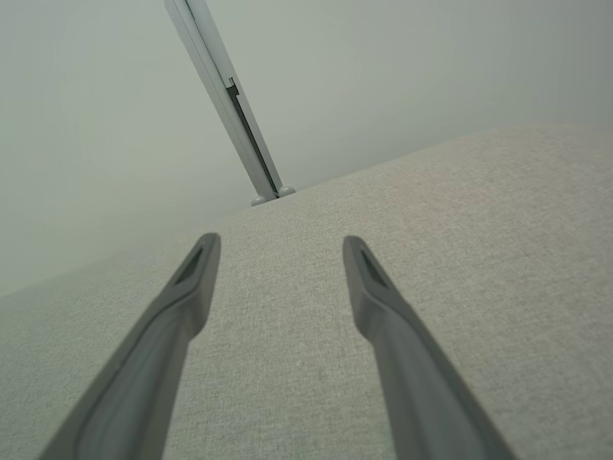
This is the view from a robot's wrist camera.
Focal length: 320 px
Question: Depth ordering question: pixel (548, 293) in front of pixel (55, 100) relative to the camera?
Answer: Yes.

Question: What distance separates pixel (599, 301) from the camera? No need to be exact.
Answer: Pixel (599, 301) lies at roughly 18 centimeters from the camera.

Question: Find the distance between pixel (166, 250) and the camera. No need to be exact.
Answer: The distance between the lens and pixel (166, 250) is 41 centimeters.

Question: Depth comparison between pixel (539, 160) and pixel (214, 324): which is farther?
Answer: From the camera's viewpoint, the farther of pixel (539, 160) and pixel (214, 324) is pixel (539, 160).

